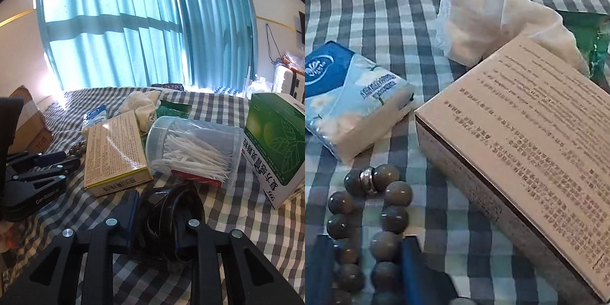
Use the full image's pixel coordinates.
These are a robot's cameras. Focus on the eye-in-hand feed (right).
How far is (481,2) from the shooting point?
160 mm

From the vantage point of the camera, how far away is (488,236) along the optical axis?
134mm

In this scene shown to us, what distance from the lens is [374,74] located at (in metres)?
0.169

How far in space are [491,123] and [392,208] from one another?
5.4cm

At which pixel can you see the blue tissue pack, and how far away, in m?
(343, 98), 0.158 m

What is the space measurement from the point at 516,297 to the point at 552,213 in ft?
0.130

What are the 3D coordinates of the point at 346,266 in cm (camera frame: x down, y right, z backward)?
(4.5, -4.2, -11.7)

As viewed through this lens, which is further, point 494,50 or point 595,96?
point 494,50

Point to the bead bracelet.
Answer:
(357, 277)

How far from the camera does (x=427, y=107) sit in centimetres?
12.5

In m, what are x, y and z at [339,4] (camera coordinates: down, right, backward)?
(-0.125, -0.091, -0.237)

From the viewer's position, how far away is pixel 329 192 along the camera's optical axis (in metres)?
0.141

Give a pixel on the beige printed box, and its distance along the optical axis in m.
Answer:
[550,167], 0.112 m

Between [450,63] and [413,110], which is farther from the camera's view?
[450,63]

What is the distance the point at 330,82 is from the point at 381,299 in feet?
0.384

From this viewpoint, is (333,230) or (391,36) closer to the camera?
(333,230)

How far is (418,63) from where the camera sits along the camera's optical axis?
20.2 centimetres

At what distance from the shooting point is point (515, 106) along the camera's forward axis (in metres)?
0.126

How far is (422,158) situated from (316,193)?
0.054m

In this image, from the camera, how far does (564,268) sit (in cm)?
10.4
